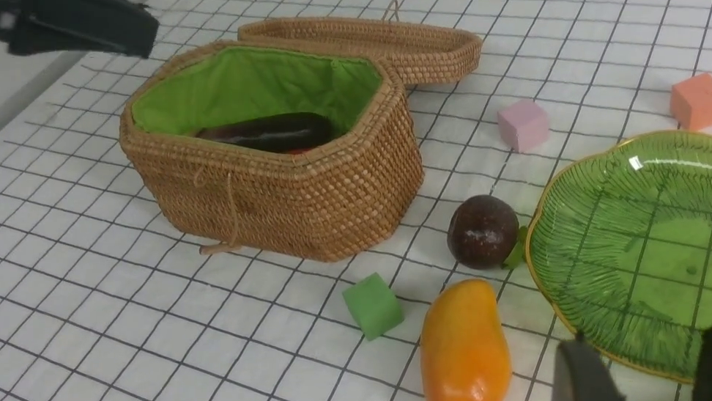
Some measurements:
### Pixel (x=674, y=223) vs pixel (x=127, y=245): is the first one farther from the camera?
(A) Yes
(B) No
B

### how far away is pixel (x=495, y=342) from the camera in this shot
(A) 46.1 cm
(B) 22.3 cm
A

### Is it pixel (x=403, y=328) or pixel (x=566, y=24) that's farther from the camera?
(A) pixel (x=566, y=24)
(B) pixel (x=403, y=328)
A

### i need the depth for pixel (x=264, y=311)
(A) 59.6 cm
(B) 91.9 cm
A

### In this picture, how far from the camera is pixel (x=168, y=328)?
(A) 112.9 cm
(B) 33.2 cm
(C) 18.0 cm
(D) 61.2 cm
D

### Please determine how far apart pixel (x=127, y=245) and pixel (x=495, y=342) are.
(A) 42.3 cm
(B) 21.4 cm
A

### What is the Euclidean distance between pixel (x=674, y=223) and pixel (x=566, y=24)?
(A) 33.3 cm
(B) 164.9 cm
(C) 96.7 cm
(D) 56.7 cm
A

